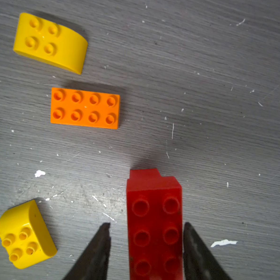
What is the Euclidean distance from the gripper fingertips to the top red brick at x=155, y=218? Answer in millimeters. 13 millimeters in a straight line.
